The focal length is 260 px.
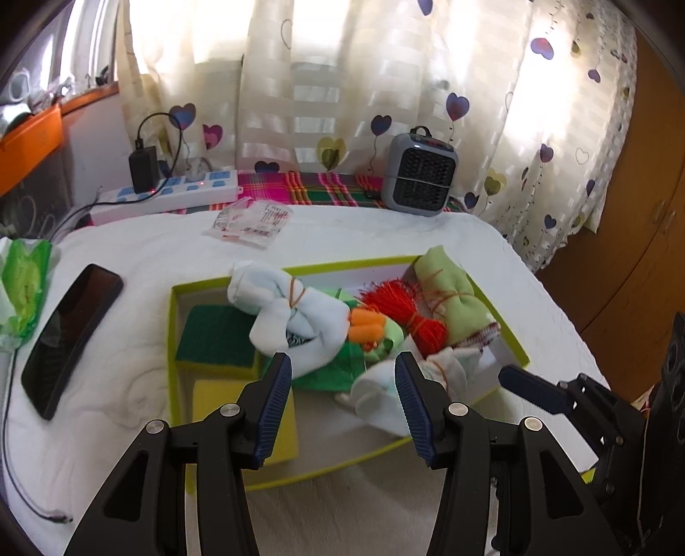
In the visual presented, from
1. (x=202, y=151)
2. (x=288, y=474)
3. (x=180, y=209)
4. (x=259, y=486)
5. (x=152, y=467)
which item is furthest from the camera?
(x=202, y=151)

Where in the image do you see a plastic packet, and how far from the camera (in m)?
(248, 223), 0.280 m

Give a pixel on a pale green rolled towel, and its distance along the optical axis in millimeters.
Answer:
[450, 295], 219 millimeters

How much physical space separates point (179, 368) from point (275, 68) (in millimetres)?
409

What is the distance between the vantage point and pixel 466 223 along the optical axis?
16.98 inches

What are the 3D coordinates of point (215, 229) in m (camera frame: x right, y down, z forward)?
(-0.141, -0.068, 0.266)

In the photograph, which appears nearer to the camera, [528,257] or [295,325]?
[295,325]

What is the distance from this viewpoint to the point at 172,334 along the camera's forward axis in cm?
15.5

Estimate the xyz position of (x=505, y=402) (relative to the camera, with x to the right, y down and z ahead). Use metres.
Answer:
(0.154, 0.105, 0.197)

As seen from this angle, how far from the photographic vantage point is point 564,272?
0.74m

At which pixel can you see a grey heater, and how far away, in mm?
(420, 171), 366 mm

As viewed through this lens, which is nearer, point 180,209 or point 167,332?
point 167,332

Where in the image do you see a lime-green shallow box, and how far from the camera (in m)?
[174, 325], 0.160 m

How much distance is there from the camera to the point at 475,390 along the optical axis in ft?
0.65

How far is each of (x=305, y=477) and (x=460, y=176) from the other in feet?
2.06

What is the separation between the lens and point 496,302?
0.972 ft

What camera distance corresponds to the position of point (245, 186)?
15.67 inches

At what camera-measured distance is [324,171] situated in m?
0.47

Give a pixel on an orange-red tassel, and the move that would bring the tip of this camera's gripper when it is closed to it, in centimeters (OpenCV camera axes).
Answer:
(403, 308), offset (5.2, -2.0, 8.5)

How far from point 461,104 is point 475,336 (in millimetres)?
501

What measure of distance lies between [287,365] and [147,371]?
5.40 inches

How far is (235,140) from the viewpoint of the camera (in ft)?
1.24

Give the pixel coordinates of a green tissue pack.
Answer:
(26, 278)
